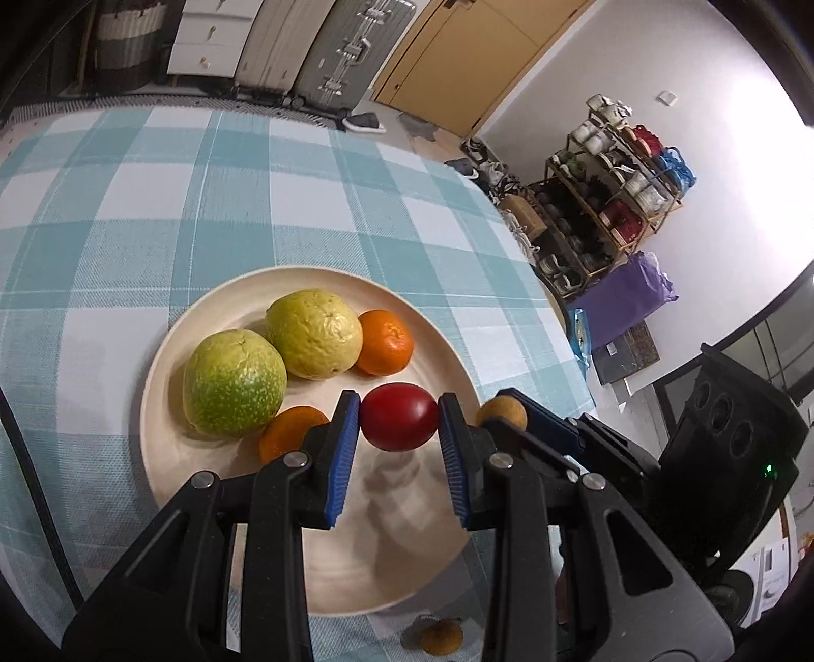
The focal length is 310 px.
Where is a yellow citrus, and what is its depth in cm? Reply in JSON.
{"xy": [314, 333], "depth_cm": 16.2}
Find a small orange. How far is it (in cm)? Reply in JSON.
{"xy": [384, 342], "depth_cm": 20.3}
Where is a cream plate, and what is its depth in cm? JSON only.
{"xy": [433, 331], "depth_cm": 24.1}
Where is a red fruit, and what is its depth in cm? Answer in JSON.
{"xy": [400, 417], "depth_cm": 12.1}
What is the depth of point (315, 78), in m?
1.34
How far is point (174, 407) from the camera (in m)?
0.14
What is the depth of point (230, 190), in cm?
24.4
